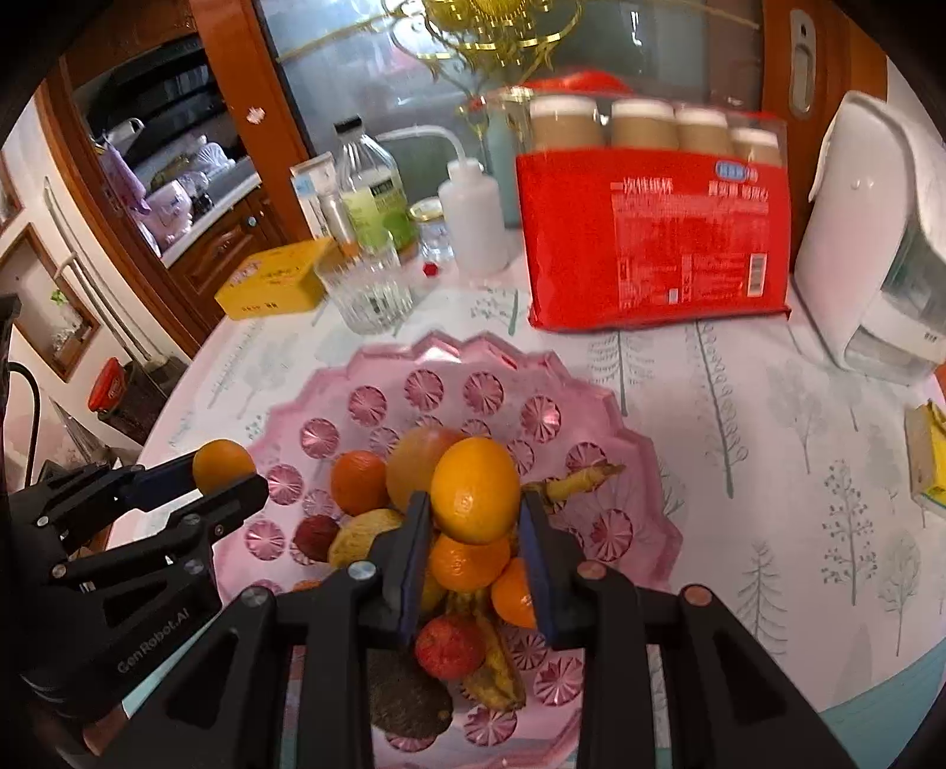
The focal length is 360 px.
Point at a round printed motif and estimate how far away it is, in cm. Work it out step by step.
Pixel: (366, 401)
Edges: (367, 385), (367, 426)
Size in pixels = 426 - 385 = 41 px
Actual size ≈ 2.9 cm
Depth = focal length · actual size / size in pixels = 360 · 2.9 / 41 = 25.5 cm
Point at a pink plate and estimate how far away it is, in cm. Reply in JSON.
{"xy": [556, 423], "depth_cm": 21.8}
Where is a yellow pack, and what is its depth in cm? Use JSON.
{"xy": [274, 281], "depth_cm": 38.7}
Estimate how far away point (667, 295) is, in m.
0.264
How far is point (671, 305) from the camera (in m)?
0.269
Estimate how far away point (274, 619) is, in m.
0.061
